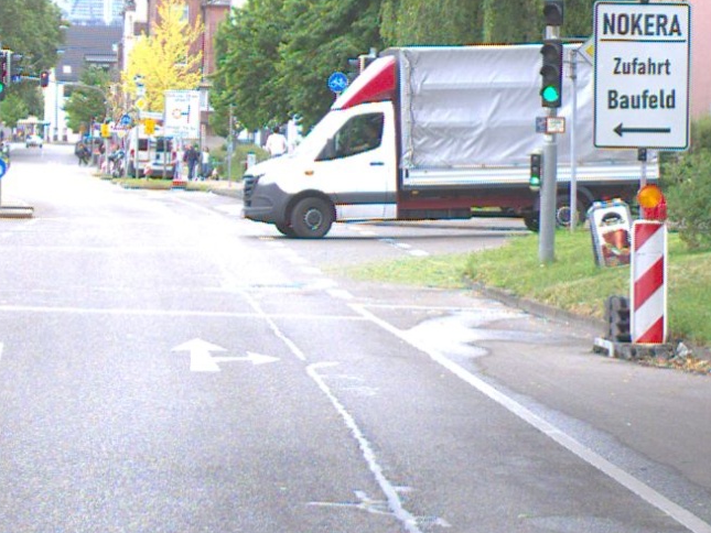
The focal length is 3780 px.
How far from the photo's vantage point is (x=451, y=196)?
206ft

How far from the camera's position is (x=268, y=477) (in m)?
19.5

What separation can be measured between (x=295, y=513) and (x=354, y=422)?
6537 millimetres

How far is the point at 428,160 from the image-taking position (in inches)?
2480

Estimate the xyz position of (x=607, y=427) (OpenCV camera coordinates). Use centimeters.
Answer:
(157, 100, 2353)

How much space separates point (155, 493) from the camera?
1857cm

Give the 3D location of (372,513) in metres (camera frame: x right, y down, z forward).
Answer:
(0.08, 1.14, 17.51)

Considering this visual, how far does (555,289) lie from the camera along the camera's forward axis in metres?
45.2

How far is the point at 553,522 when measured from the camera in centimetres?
1725

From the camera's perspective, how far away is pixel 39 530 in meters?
16.6

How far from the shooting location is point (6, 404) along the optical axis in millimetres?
25101

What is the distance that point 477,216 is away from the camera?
63753 millimetres

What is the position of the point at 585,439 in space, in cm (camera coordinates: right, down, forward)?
(137, 102, 2243)
